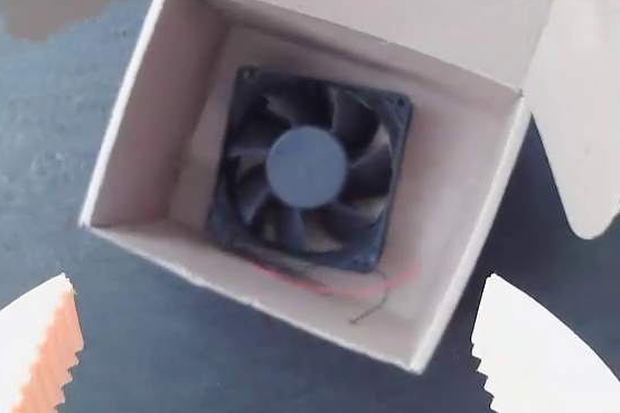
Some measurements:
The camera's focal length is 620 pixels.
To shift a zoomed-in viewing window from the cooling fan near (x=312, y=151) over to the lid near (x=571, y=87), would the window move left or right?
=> right
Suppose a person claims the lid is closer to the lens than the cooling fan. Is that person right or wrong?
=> right
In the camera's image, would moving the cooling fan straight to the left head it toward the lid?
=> no
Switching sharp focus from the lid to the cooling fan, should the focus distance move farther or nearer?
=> farther
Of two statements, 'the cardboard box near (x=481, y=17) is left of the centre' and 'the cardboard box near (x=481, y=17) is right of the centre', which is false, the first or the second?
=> the first
